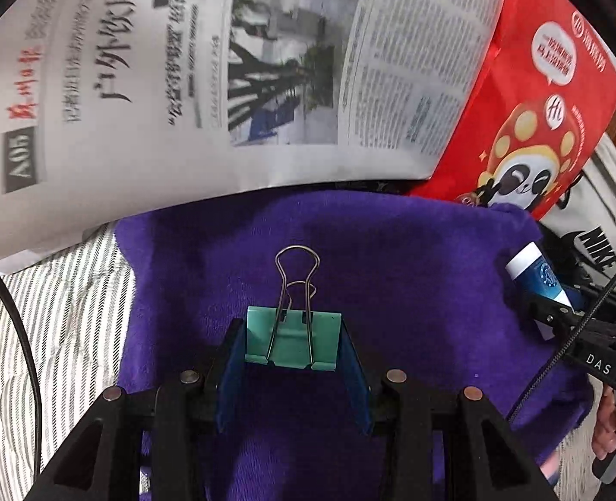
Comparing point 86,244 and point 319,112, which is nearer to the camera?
point 319,112

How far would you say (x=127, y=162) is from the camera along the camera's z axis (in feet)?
0.238

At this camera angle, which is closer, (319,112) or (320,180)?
(319,112)

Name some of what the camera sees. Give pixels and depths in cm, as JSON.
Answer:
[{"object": "newspaper", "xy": [219, 79], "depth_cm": 9.4}, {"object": "green binder clip", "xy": [292, 338], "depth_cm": 11.0}]

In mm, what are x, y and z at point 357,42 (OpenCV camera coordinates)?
(28, -108, 104)

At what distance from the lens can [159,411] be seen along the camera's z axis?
0.056 metres

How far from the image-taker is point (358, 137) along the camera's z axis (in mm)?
141

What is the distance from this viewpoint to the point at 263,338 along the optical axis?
111 millimetres

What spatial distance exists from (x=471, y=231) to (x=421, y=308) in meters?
0.091

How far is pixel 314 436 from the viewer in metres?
0.109

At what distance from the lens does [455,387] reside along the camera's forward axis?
0.136 metres

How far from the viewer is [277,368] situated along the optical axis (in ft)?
0.415

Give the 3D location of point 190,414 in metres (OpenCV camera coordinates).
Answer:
(-0.034, 0.048, 0.061)

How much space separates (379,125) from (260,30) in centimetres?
8.7

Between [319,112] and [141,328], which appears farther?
[319,112]

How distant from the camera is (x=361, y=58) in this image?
112mm

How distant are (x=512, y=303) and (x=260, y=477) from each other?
9.16 inches

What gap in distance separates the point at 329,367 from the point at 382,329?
57 mm
